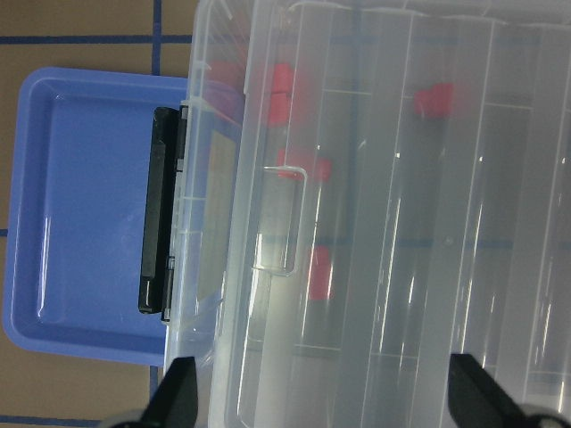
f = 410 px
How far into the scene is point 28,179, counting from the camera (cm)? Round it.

48

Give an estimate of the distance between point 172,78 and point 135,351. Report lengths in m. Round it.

0.32

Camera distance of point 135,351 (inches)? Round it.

19

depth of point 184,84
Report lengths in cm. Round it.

47

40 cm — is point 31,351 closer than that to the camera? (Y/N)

N.

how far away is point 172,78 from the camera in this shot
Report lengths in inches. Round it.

18

